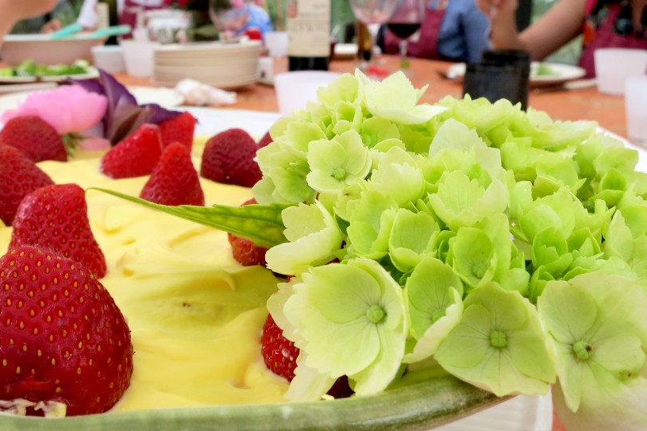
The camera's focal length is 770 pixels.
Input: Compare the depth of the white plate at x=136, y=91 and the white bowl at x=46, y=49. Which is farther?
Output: white bowl
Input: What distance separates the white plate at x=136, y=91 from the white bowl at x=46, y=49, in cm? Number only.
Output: 63.8
